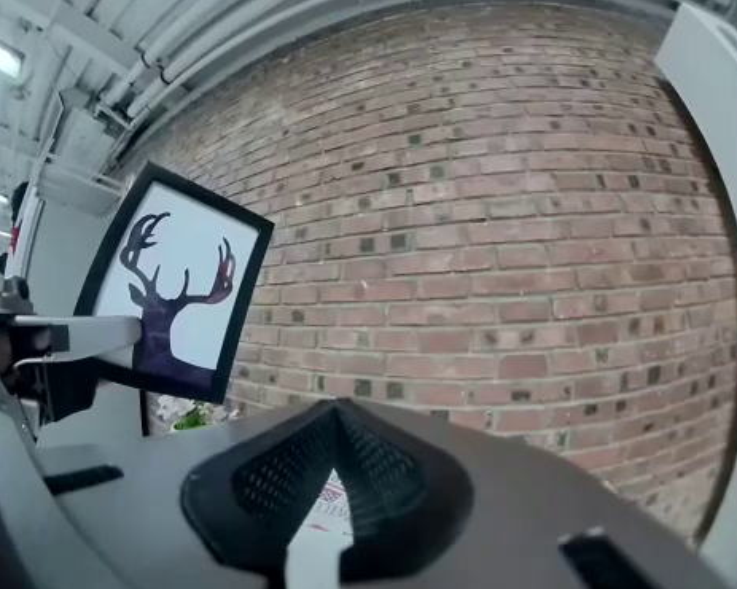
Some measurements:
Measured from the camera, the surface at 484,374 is 19.6 inches away.
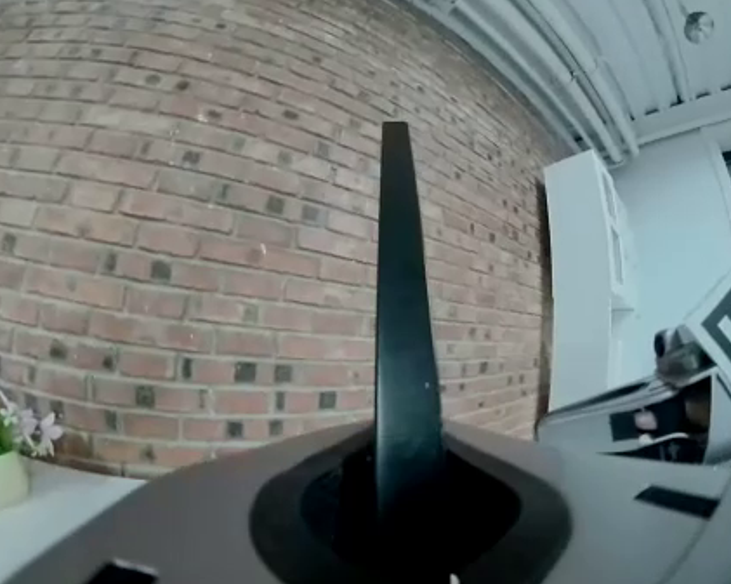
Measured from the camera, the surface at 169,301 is 17.5 inches away.
